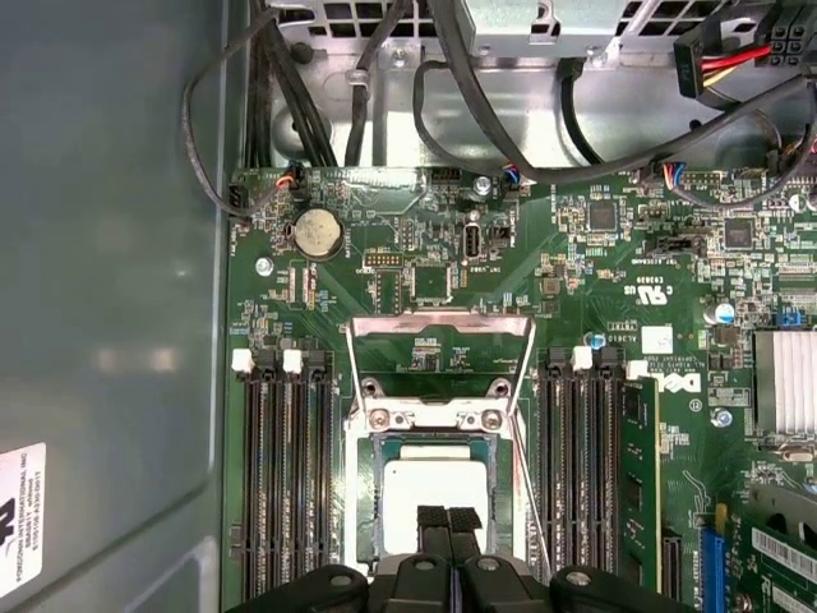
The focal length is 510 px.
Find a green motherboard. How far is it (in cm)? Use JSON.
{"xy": [605, 309], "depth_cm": 21.6}
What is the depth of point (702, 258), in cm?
21.5
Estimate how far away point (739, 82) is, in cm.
22.1
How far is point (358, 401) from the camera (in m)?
0.213
